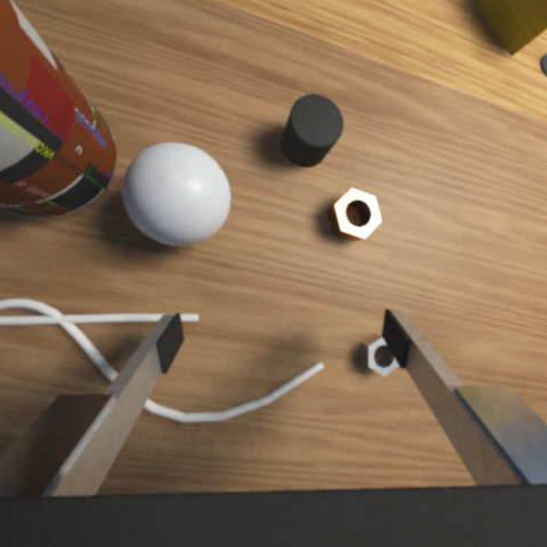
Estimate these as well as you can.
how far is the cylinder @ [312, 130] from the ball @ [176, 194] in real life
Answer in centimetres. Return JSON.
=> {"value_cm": 7.8}
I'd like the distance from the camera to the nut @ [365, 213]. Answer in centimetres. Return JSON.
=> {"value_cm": 15.8}
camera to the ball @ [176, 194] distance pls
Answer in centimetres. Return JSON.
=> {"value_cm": 10.4}
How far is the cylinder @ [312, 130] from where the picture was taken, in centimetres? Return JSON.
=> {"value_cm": 13.4}
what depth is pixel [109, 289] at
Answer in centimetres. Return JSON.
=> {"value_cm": 14.2}
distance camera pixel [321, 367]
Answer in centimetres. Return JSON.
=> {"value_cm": 15.3}
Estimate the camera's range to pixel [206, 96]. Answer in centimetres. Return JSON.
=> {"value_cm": 15.2}
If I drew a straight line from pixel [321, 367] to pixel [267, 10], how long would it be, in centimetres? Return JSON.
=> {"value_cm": 22.0}
